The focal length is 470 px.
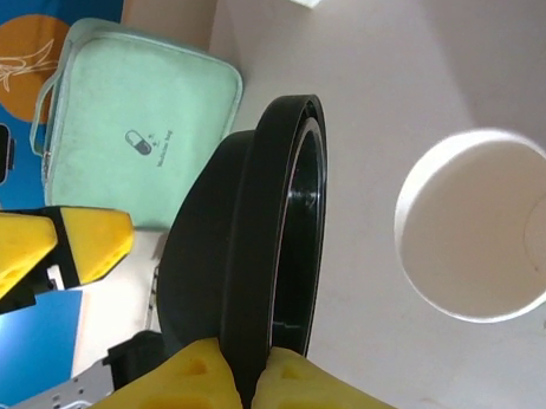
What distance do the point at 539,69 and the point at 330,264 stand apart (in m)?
0.237

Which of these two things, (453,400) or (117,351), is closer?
(453,400)

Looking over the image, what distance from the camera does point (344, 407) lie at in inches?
2.78

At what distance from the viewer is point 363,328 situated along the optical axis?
41.2 centimetres

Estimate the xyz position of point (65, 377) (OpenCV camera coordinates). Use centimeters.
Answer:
(-36.8, 30.7, 79.4)

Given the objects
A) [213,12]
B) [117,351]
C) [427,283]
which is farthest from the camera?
[213,12]

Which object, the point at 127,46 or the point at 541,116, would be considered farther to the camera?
the point at 127,46

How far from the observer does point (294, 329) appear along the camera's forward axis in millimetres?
151

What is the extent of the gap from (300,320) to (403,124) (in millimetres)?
288

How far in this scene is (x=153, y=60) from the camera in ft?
1.791

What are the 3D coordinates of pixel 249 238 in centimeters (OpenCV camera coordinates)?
(-0.4, 0.6, 7.9)

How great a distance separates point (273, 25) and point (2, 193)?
46.9cm

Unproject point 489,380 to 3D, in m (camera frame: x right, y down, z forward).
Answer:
(0.143, 0.116, 0.315)

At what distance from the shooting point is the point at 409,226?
25.3 cm

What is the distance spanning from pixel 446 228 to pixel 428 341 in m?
0.129

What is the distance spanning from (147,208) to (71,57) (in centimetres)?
22.0

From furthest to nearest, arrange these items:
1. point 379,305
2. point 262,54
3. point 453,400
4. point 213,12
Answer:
point 213,12 > point 262,54 > point 379,305 > point 453,400

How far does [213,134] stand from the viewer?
0.630m

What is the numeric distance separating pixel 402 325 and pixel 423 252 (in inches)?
5.78

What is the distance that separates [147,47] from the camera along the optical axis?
53.6 centimetres

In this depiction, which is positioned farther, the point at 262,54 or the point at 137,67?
the point at 262,54

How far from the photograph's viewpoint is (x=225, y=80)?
1.982 feet

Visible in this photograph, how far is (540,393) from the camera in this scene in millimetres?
289
